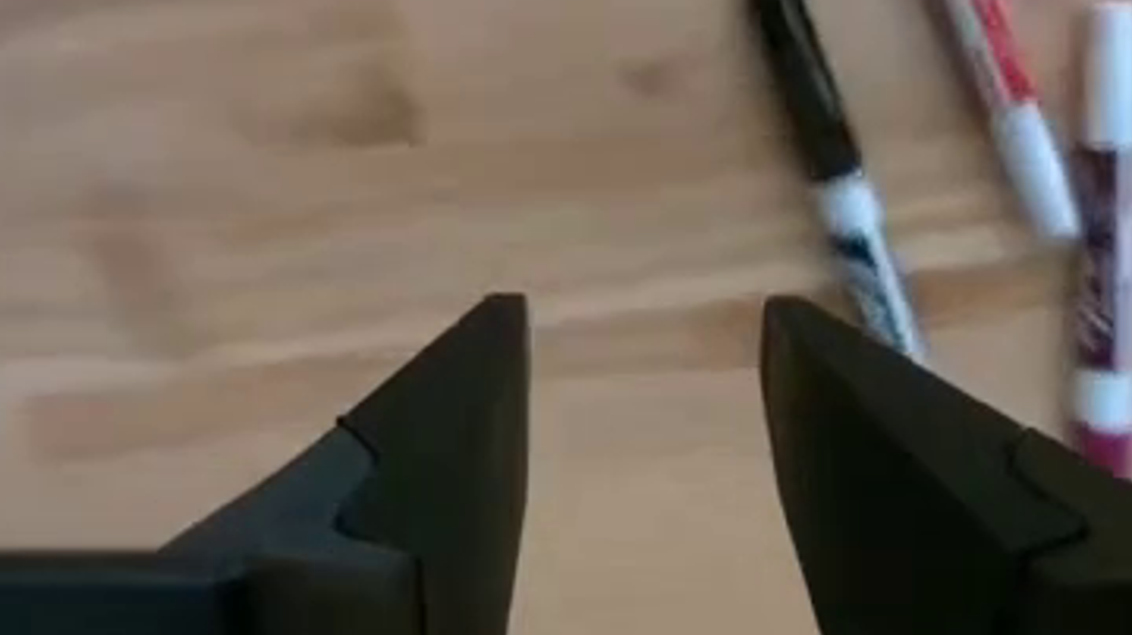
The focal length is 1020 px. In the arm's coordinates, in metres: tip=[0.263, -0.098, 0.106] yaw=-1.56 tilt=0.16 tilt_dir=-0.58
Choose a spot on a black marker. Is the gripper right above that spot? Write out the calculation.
Black marker: pixel (815, 136)
Where the gripper would land: (571, 154)
Error right in the picture ≈ 0.049 m
Error up in the picture ≈ 0.004 m
Picture right, in the arm's axes = (cos(yaw), sin(yaw)) = (cos(-1.56), sin(-1.56)) = (0.011, -1.000)
Picture up, in the arm's axes = (-sin(yaw), cos(yaw)) = (1.000, 0.011)
Move = error right × picture right + error up × picture up = 0.049 × (0.011, -1.000) + 0.004 × (1.000, 0.011) = (0.005, -0.049) m
New position = tip + move = (0.263, -0.098) + (0.005, -0.049) = (0.268, -0.147) m
Length of the move = √(0.005² + (-0.049)²) = 0.049 m
Lined up (within 0.02 m)? 0.049 ≥ 0.02, so no
